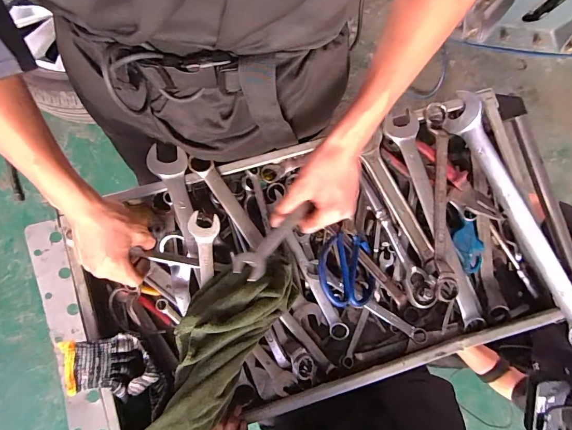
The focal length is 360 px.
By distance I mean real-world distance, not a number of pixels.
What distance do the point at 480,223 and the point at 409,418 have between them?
37.6 centimetres

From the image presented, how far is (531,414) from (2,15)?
79.2 cm

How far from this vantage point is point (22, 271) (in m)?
1.155

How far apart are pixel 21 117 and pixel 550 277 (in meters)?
0.686

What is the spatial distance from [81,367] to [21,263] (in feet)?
3.168

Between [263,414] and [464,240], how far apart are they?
14.78 inches

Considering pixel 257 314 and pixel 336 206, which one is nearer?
pixel 336 206

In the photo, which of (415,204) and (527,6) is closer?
(415,204)

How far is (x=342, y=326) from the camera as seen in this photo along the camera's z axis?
21.14 inches

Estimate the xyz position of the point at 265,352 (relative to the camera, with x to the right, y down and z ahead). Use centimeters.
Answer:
(-2.9, 19.0, 49.3)

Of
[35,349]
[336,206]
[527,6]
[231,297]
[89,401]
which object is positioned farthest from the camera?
[527,6]

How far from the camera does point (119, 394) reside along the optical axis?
45.1 centimetres

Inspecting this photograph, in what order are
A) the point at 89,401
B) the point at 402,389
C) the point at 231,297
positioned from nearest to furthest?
the point at 231,297, the point at 89,401, the point at 402,389

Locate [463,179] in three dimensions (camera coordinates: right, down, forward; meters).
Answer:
(0.251, -0.049, 0.524)

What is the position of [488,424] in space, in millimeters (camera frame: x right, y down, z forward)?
(683, 708, 1241)

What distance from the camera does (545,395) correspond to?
1.773ft

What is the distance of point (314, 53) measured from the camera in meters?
0.346

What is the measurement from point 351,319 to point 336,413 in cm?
33.9

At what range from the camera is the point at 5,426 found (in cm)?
108.6

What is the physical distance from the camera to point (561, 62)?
142.1cm

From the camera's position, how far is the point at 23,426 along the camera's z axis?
1090 mm

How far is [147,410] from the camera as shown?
46.5cm

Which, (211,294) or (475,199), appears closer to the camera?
(211,294)
